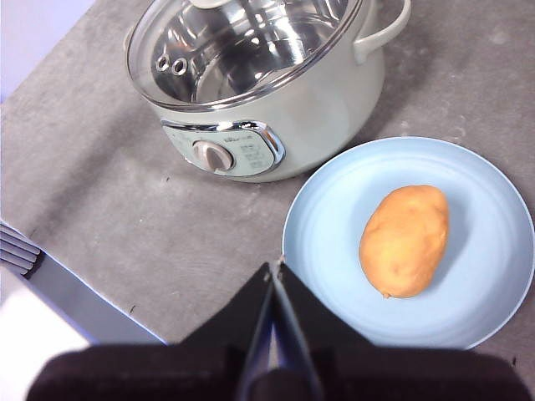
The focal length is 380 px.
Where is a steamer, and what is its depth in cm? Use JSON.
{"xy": [259, 92], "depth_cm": 30.2}
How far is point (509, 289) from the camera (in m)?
0.287
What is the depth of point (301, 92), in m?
0.311
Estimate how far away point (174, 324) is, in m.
0.377
